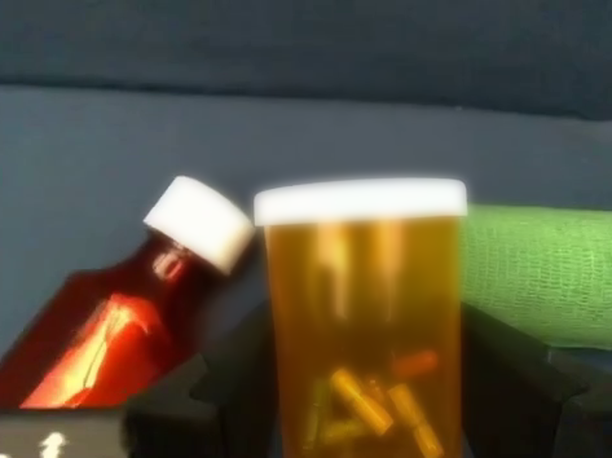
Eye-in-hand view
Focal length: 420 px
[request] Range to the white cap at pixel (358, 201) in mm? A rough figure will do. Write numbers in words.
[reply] seventy-six millimetres
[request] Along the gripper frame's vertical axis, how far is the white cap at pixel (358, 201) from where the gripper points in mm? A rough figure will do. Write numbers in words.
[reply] thirty-six millimetres up
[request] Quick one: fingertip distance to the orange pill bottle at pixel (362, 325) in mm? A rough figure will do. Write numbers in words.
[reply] thirty-one millimetres
